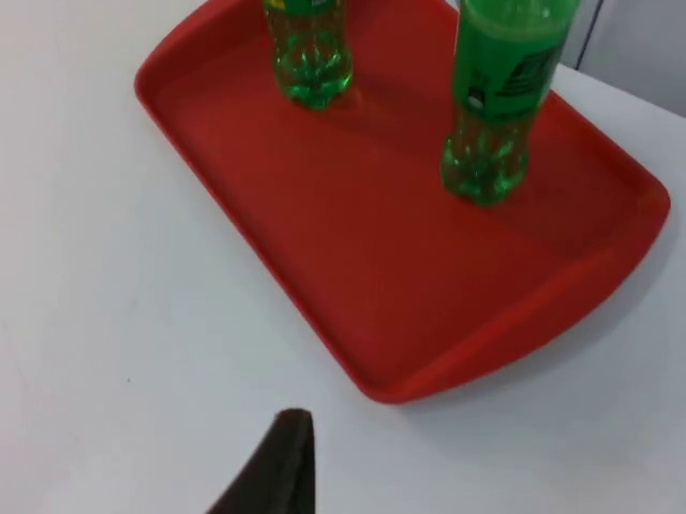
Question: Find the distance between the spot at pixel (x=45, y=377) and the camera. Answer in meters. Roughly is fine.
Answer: 0.43 metres.

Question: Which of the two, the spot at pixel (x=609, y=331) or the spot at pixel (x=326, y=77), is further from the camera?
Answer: The spot at pixel (x=326, y=77).

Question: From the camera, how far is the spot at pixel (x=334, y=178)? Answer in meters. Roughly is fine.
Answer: 0.48 metres.

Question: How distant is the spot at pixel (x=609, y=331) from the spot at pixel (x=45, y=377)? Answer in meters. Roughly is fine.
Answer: 0.36 metres.

